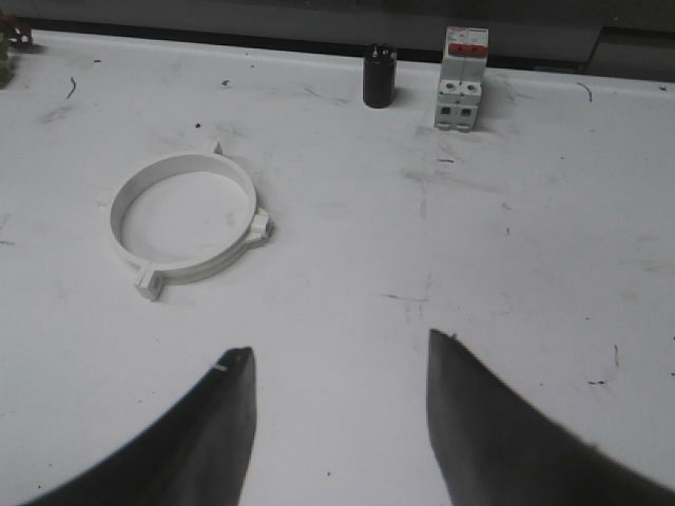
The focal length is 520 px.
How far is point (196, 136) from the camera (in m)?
0.486
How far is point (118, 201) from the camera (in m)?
0.423
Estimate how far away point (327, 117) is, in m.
0.495
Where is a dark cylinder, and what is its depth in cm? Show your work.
Location: (381, 55)
Opposite edges: (377, 108), (380, 45)
Span in pixels = sqrt((380 - 377)^2 + (108 - 45)^2) = 63 px
True span ≈ 5.7 cm
Depth = focal length * true span / span in pixels = 520 * 5.7 / 63 = 47.0 cm
